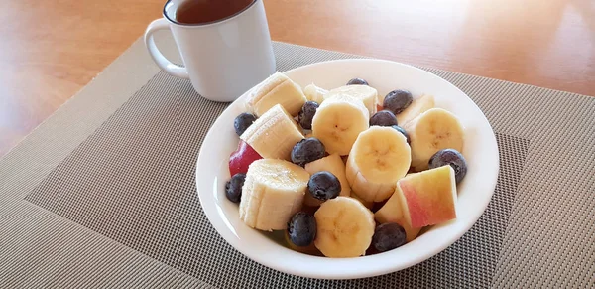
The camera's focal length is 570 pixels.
<question>Teleop here, how wide is the mug handle seen at (158, 54) so I can set the jaws, in metres? Digits only.</question>
<answer>0.029</answer>
<question>Measure the mug handle seen at (158, 54) to the fruit salad seen at (344, 166), straight line. Use metres. Digits only.</question>
<answer>0.233</answer>
<question>The mug handle seen at (158, 54) — depth, in metres? Digits only.</question>
<answer>0.517</answer>
<question>The fruit salad seen at (344, 166) width, in metres? Digits only.</question>
<answer>0.148</answer>
<question>Does the apple slice seen at (427, 197) have a width larger than 0.09 m? True or false?</question>
<answer>false</answer>
<question>The apple slice seen at (427, 197) is how far from the camera, in metres? Digits only.</question>
<answer>0.330</answer>
